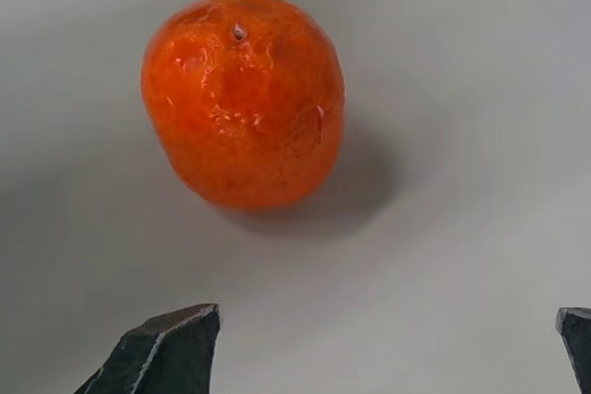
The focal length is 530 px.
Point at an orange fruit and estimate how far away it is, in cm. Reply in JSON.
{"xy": [245, 97], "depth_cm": 15.4}
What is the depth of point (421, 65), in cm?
23.8
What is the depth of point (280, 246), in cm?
20.1
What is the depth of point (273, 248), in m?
0.20
